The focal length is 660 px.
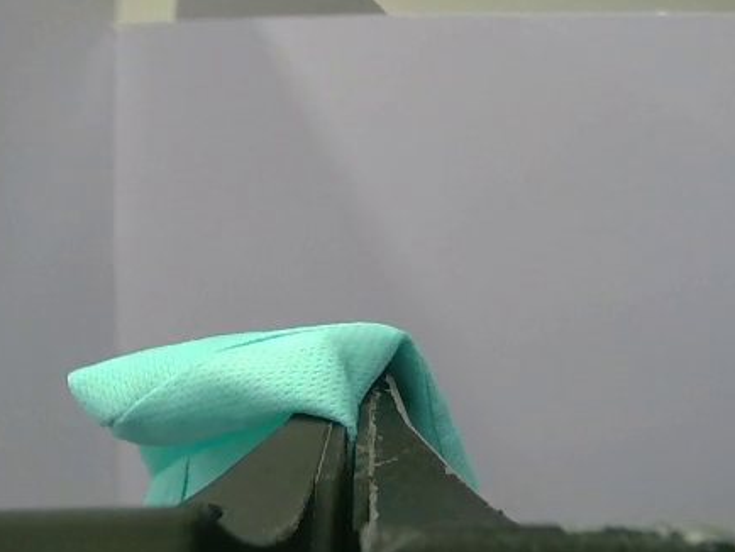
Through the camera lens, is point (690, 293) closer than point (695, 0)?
Yes

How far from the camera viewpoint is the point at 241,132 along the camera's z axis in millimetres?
745

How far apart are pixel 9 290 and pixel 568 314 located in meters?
0.577

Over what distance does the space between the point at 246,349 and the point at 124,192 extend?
747 millimetres

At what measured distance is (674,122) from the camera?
584 millimetres

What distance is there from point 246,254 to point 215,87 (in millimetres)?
192

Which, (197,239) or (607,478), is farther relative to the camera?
(197,239)

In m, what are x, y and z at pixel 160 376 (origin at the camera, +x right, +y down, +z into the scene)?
(-0.040, 0.019, 0.128)

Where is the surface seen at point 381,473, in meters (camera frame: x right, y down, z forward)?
(0.002, 0.026, 0.086)

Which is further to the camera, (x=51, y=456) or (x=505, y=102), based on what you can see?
(x=51, y=456)

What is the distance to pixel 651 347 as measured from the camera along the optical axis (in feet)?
2.018

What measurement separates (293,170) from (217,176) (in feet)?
0.321

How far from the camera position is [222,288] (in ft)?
2.550

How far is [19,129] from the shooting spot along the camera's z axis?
2.263 feet

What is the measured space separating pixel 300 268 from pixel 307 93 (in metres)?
0.189

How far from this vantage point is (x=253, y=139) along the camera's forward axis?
0.740 m

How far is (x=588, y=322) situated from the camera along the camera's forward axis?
0.634 metres

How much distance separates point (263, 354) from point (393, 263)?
22.72 inches

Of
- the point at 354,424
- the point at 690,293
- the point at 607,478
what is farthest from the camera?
the point at 607,478

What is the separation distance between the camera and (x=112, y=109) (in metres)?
0.812

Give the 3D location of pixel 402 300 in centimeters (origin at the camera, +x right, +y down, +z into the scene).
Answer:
(3.7, 2.6, 70.0)

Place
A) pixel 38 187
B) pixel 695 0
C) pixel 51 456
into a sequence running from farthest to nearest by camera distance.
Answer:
pixel 695 0 → pixel 51 456 → pixel 38 187

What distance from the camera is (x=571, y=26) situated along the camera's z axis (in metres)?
0.604
